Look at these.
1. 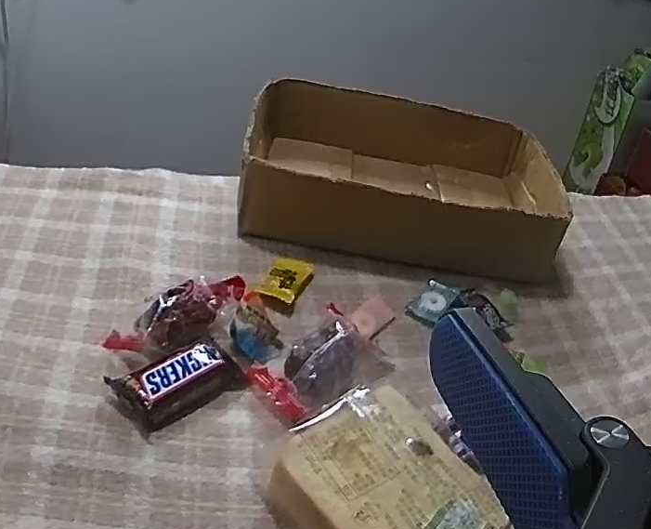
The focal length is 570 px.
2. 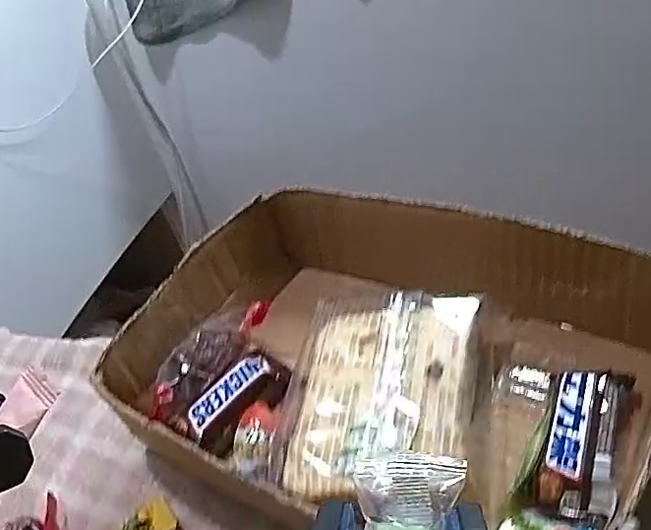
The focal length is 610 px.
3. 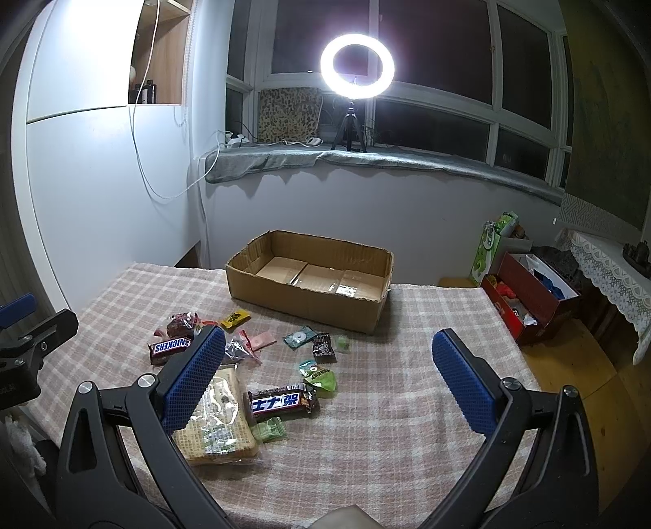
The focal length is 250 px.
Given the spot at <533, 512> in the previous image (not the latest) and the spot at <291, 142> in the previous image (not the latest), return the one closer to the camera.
Going with the spot at <533, 512> in the previous image (not the latest).
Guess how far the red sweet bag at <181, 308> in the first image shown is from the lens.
315 millimeters, roughly.
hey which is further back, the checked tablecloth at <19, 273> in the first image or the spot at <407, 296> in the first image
The spot at <407, 296> in the first image is the farther one.
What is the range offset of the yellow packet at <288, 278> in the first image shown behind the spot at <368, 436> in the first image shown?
125 millimeters behind.
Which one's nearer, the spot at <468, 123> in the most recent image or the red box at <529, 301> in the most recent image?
The red box at <529, 301> in the most recent image is closest.
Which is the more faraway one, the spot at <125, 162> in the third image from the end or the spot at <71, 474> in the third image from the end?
The spot at <125, 162> in the third image from the end is more distant.
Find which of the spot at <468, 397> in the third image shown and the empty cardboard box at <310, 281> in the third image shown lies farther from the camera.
The empty cardboard box at <310, 281> in the third image shown.
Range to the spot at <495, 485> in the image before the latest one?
It's 233 millimeters away.
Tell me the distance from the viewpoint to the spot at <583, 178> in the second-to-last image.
647 millimeters or so.
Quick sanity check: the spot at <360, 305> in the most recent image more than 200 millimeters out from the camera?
yep
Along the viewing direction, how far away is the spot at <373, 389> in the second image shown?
Roughly 263 millimeters from the viewpoint.
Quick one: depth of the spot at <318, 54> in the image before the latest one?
Its depth is about 673 millimeters.
